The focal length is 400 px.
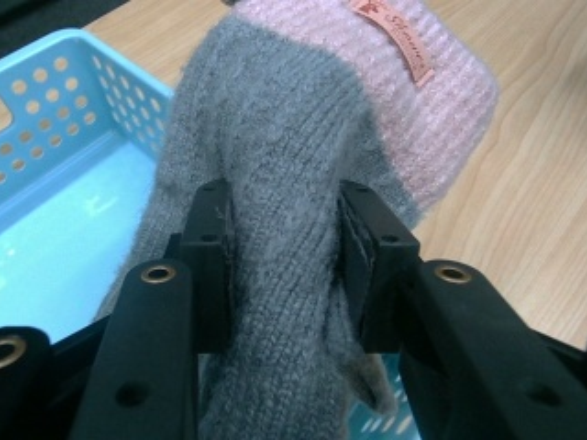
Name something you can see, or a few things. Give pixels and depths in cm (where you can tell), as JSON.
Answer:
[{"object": "blue basket", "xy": [4, 239], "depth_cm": 25.4}, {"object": "glove", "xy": [279, 184]}]

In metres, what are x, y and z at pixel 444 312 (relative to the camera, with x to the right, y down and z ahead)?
(0.024, 0.015, 0.065)

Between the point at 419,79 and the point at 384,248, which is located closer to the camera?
the point at 384,248

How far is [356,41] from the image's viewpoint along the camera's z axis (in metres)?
0.106

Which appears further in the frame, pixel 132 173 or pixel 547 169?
pixel 547 169

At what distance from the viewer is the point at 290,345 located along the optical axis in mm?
82

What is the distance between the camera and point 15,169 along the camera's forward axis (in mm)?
256

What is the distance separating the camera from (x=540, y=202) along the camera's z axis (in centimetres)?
29.7

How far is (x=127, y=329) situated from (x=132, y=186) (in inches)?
9.83

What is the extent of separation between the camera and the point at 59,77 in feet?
0.804

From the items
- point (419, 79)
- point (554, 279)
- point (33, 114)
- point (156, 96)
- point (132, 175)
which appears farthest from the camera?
point (132, 175)

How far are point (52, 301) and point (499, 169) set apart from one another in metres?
0.326

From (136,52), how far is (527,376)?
411 millimetres

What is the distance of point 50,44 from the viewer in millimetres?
229

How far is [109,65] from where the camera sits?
0.782 ft

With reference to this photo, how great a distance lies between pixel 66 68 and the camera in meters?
0.245

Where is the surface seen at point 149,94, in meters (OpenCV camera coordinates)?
(-0.085, -0.074, 0.228)

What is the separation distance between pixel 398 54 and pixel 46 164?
0.263 metres
